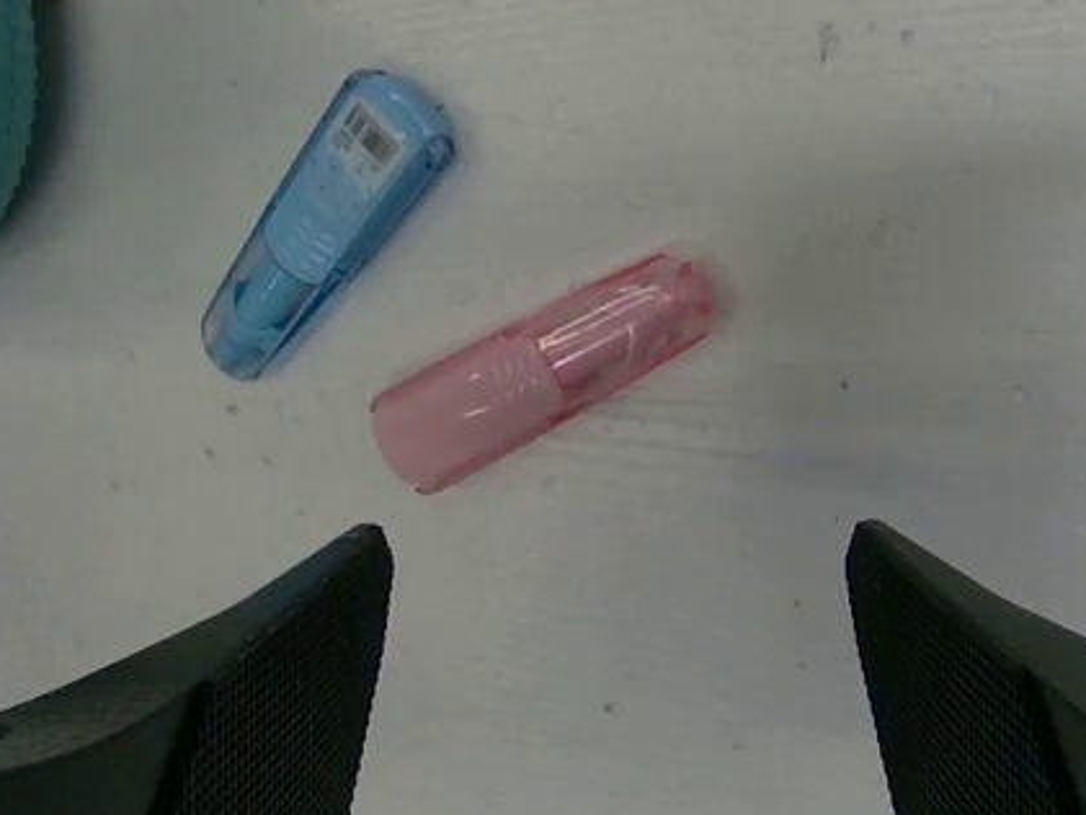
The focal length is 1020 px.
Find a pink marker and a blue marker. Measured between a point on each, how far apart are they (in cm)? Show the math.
Pink marker: at (540, 370), depth ≈ 21.7 cm
Blue marker: at (326, 220), depth ≈ 22.2 cm
Gap across the image ≈ 5.8 cm
Depth gap = 22.2 - 21.7 = 0.5 cm
Total distance = √(gap across the image² + depth gap²) = √(5.8² + 0.5²) = 5.8 cm
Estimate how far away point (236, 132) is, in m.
0.238
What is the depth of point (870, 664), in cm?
13.4
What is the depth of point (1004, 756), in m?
0.087
